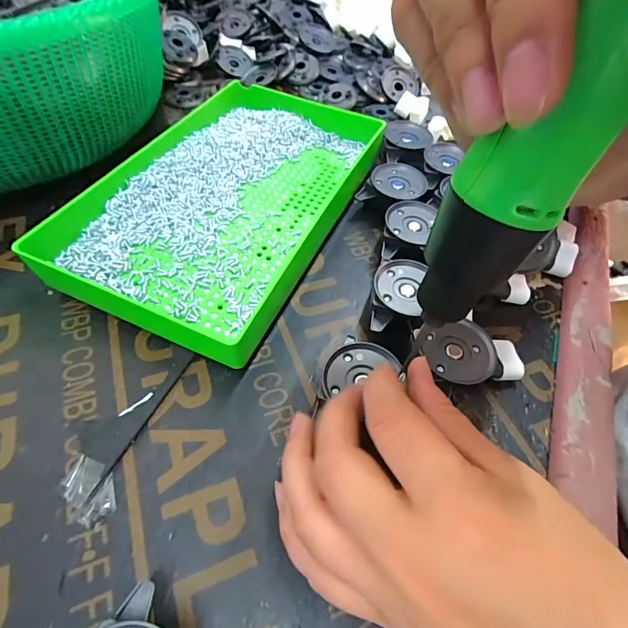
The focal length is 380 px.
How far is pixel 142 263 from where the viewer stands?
0.250 metres

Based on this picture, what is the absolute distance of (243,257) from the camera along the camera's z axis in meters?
0.258

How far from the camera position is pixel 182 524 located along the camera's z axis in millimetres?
178

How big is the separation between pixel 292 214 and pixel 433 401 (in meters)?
0.179

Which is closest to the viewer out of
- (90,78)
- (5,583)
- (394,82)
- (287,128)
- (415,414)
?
(415,414)

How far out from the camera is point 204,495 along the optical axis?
0.609 ft

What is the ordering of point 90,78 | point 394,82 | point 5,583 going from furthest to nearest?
point 394,82 > point 90,78 > point 5,583

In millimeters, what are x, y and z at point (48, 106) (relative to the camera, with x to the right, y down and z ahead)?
(-167, -131, 244)

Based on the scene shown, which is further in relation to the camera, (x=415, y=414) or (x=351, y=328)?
(x=351, y=328)

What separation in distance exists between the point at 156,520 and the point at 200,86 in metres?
0.420

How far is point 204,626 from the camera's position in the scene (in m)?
0.158

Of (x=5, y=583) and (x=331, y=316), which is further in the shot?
(x=331, y=316)

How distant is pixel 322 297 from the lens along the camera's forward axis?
0.850 feet

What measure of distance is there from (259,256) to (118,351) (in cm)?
10.5

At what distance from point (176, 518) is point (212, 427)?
4.4 centimetres

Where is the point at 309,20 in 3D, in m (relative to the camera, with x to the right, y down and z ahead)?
(-0.005, -0.359, 0.466)

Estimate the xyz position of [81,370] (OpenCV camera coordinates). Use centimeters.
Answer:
(-13.3, 3.2, 22.0)

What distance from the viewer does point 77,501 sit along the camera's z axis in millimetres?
180

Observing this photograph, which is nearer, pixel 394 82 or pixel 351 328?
pixel 351 328

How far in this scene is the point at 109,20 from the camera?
237 mm

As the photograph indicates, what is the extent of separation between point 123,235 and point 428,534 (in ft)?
0.812

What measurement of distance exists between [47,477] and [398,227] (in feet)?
0.820

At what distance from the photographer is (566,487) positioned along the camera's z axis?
187mm
